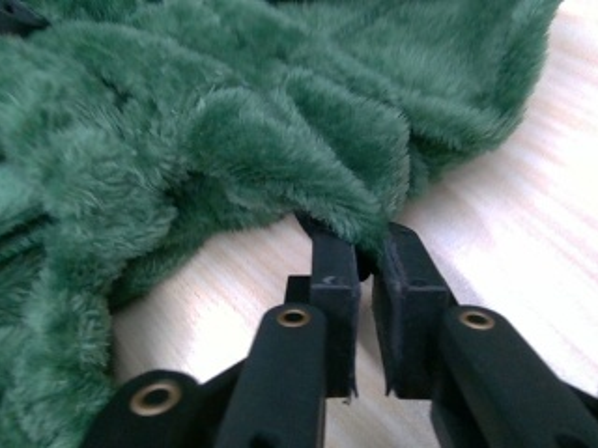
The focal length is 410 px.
[INFO] point x=462, y=154 depth: 105 millimeters
[INFO] distance between point x=395, y=157 and point x=462, y=154: 23 millimeters
[INFO] viewer distance to point x=484, y=183: 132 millimeters
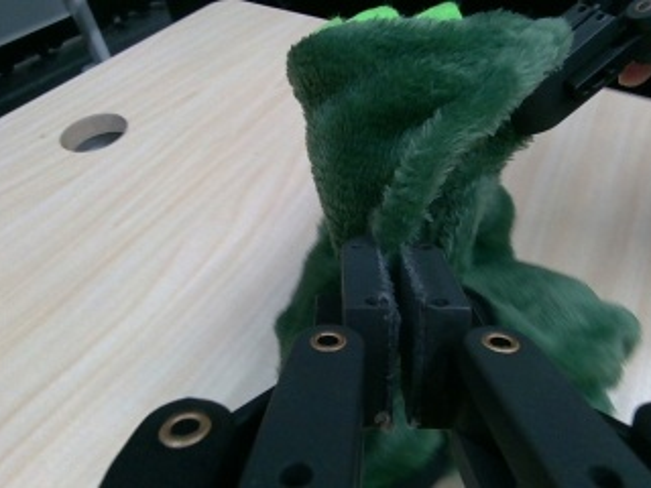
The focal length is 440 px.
[INFO] point x=619, y=43 depth: 138 millimeters
[INFO] distance between point x=184, y=171 and point x=552, y=328: 250 millimeters
[INFO] viewer distance to point x=552, y=328: 184 millimeters
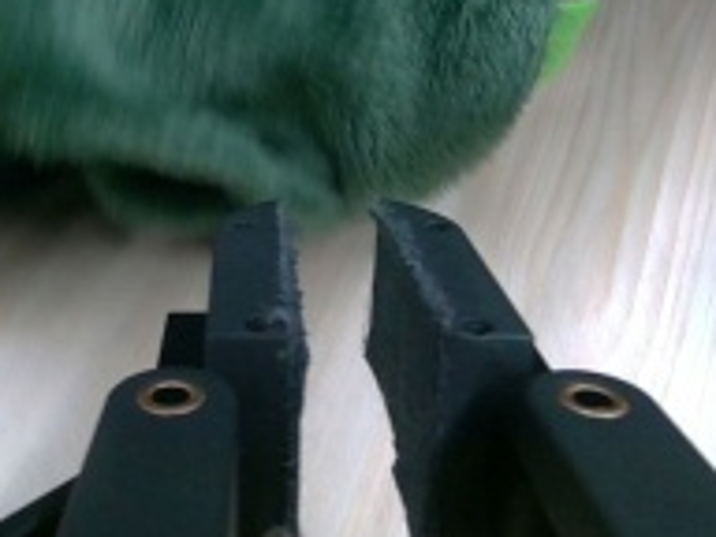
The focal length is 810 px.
[INFO] point x=124, y=330 depth: 172 millimeters
[INFO] distance between point x=602, y=307 and point x=124, y=330: 109 millimeters
[INFO] viewer distance to point x=393, y=165: 159 millimeters
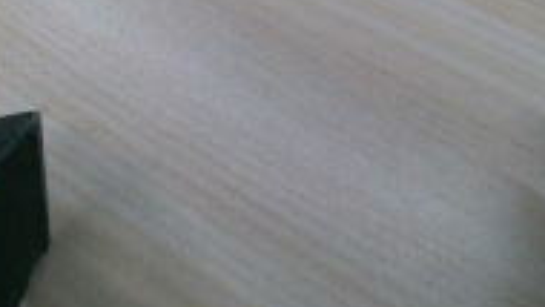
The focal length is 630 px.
[INFO] point x=96, y=47 depth: 117 millimeters
[INFO] distance between point x=96, y=47 and point x=334, y=73: 45 millimeters
[INFO] viewer distance to point x=334, y=73: 116 millimeters
